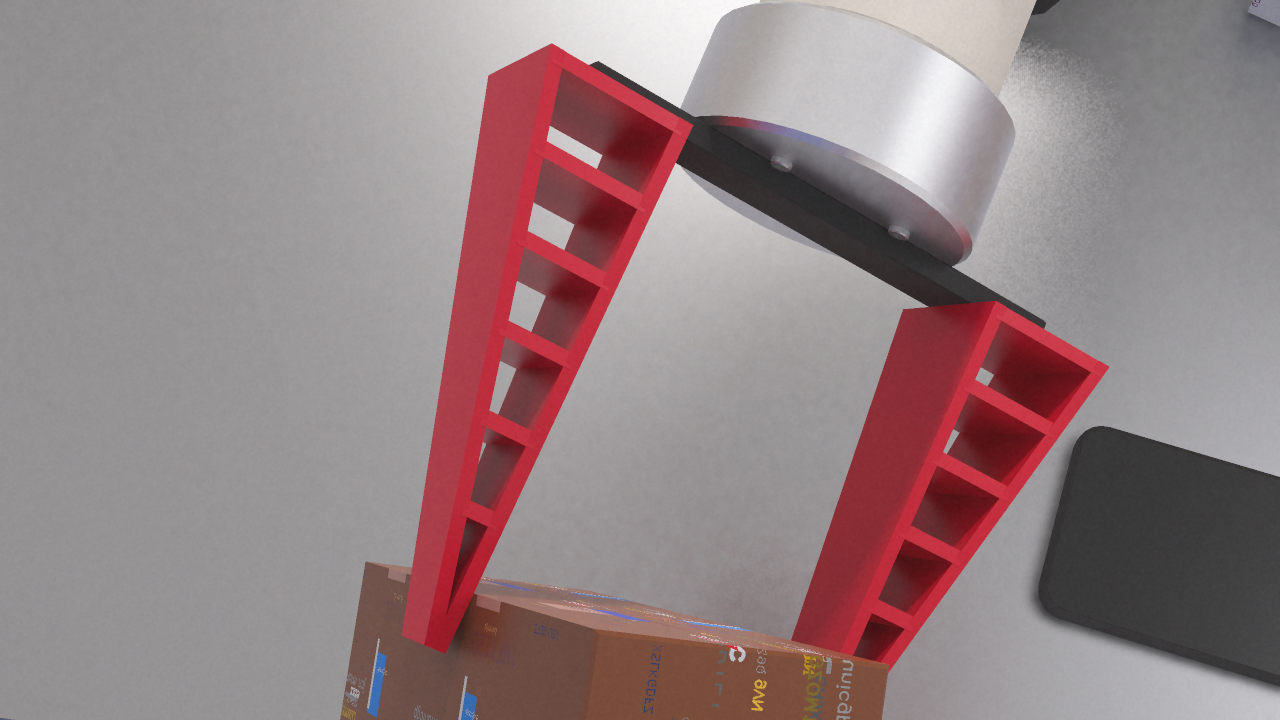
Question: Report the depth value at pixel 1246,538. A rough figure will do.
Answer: ~624 mm.

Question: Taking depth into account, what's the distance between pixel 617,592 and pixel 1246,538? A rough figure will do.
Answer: ~220 mm.

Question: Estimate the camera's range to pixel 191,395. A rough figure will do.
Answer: ~656 mm.

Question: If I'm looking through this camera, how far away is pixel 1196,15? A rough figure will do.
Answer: ~699 mm.

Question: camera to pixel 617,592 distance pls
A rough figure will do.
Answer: ~630 mm.

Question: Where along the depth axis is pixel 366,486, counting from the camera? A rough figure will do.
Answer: ~644 mm.

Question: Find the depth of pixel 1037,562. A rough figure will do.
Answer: ~631 mm.

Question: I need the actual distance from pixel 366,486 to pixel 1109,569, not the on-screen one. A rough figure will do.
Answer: ~263 mm.

